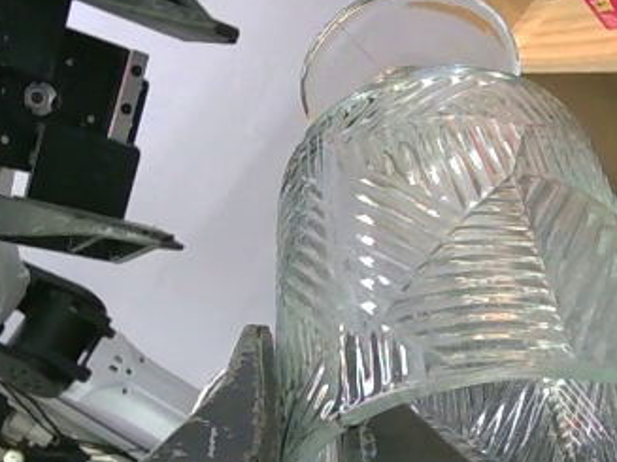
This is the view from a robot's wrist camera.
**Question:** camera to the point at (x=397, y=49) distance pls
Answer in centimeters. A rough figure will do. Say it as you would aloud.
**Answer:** eighteen centimetres

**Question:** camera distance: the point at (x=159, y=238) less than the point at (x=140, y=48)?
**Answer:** yes

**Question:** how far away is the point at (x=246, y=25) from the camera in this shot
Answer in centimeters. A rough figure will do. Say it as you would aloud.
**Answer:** ninety centimetres

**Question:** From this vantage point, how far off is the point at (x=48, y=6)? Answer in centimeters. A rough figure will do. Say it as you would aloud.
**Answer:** thirty-four centimetres

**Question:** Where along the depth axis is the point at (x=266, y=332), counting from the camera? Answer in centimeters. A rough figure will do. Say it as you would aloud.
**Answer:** fourteen centimetres

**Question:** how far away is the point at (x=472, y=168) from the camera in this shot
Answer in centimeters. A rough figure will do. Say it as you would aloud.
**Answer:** twelve centimetres

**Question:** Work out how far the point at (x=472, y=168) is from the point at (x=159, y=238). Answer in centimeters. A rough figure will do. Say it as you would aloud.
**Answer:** twenty-two centimetres

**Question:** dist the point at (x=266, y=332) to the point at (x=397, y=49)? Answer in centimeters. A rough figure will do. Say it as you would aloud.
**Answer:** eight centimetres

